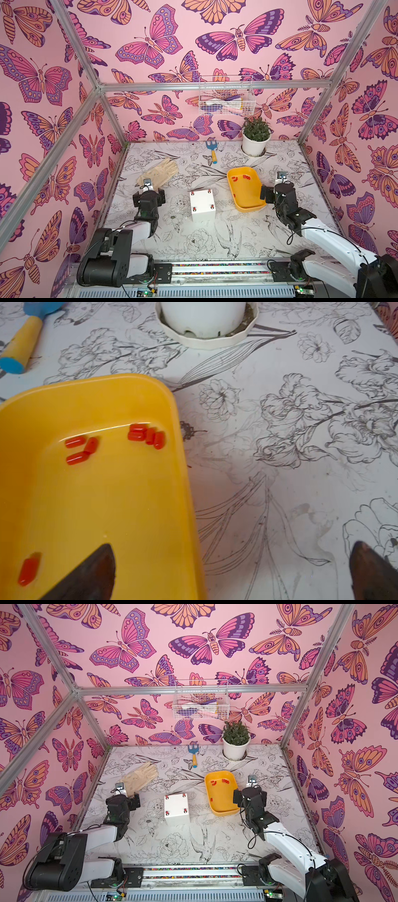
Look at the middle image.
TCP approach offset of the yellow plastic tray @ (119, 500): 112 mm
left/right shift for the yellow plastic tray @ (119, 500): 110 mm left
